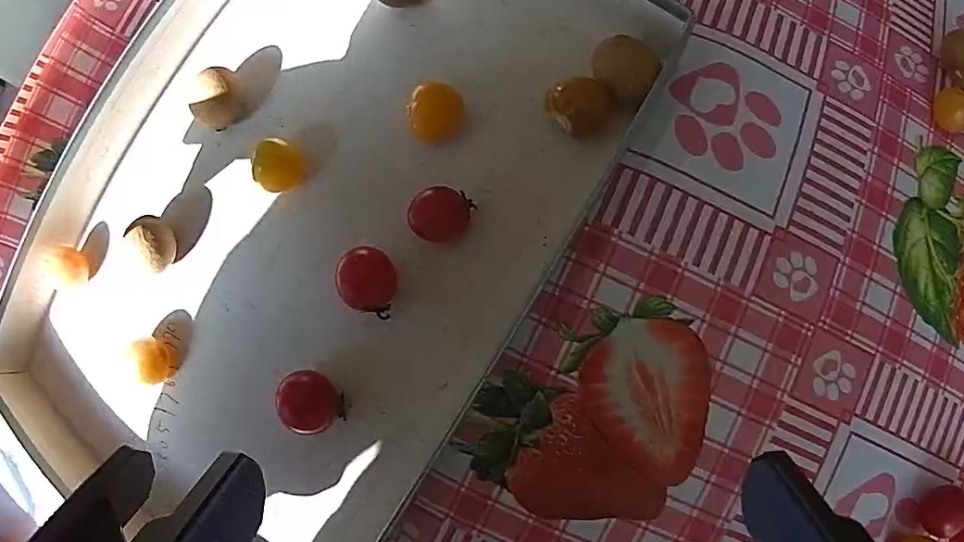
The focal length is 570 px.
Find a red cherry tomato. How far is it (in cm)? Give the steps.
Pixel: (440, 212)
Opposite edges: (409, 203), (467, 224)
Apparent size = sqrt((467 - 409)**2 + (224 - 203)**2) = 62 px
Real size ~ 2.2 cm
Distance from the camera = focal length * real size / apparent size = 570 * 2.2 / 62 = 20.2 cm
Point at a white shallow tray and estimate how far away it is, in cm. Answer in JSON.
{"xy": [275, 3], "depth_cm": 22.7}
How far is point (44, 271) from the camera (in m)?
0.212
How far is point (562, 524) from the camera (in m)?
0.193
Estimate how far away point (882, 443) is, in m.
0.182
